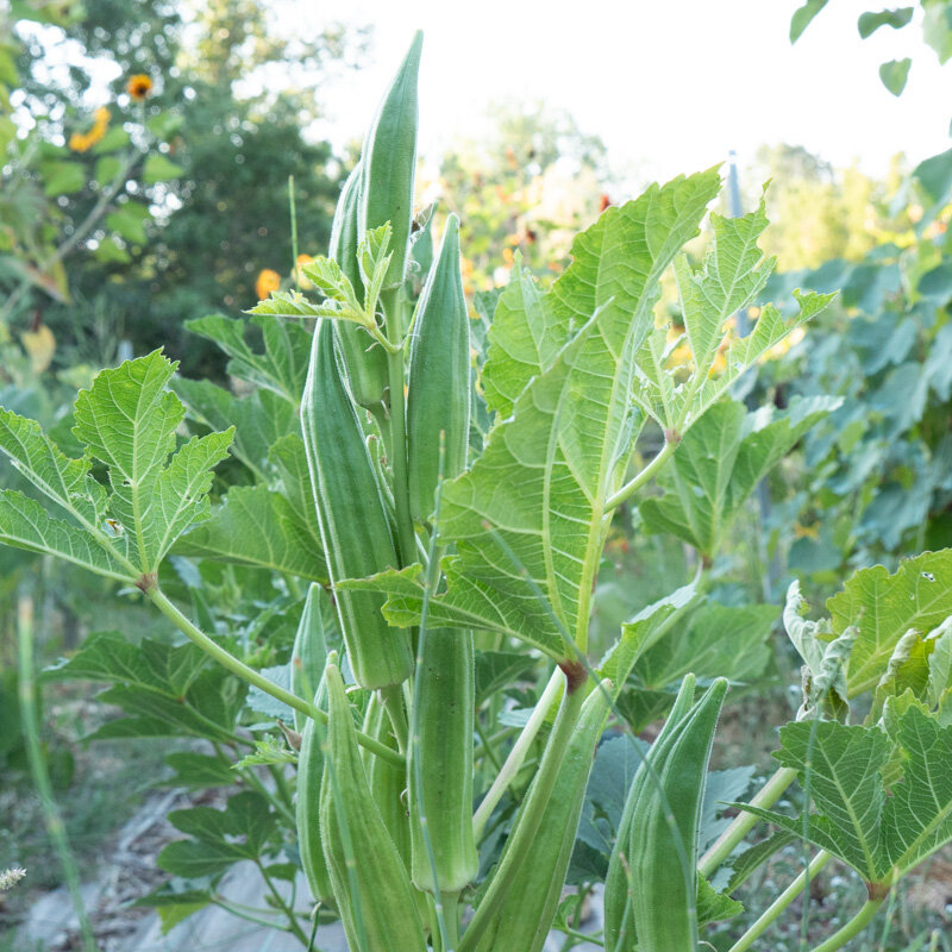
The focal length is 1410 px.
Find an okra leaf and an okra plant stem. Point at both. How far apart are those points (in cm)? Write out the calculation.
Okra leaf: pixel (567, 432), depth ~ 57.7 cm
Okra plant stem: pixel (255, 674), depth ~ 63.0 cm
Difference across the image ~ 17.3 cm
Depth difference = 63.0 - 57.7 = 5.3 cm
Straight-line distance = sqrt(difference across the image**2 + depth difference**2) = sqrt(17.3**2 + 5.3**2) = 18.1 cm
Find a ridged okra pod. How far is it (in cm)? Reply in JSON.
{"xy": [351, 518], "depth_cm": 64.7}
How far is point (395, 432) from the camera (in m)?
0.656
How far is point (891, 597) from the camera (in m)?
0.687
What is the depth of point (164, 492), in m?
0.658
